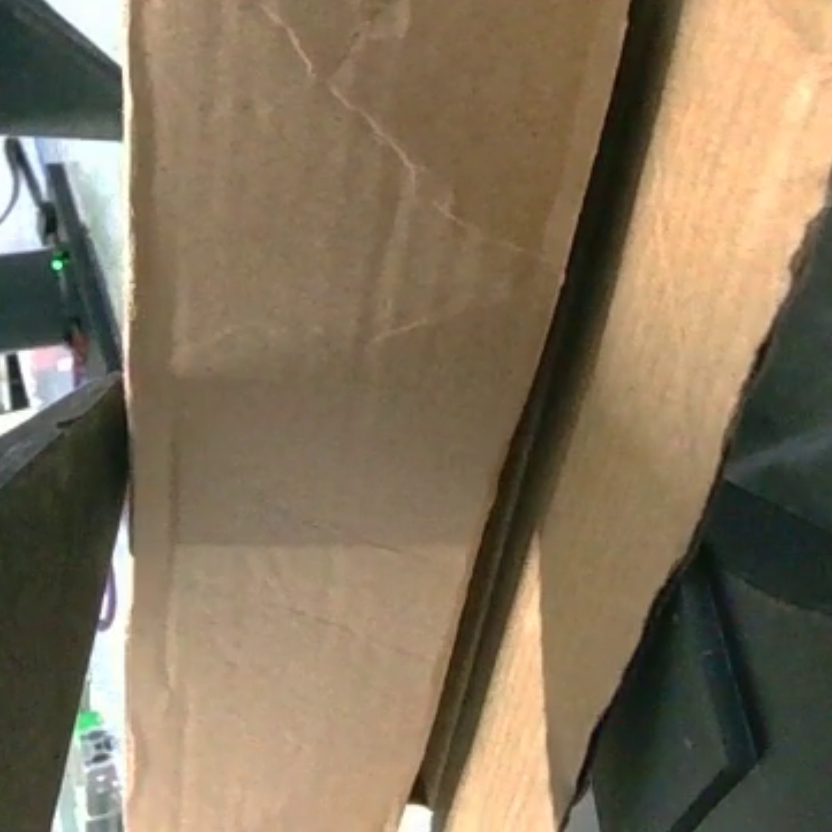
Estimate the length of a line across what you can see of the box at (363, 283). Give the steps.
Real span ≈ 4.4 cm
Edge pixels: (132, 283), (561, 283)
Span in pixels = 561 − 132 = 429 px
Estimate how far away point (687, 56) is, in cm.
8.3
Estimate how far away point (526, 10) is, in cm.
8.8
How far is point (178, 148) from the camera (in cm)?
9.6
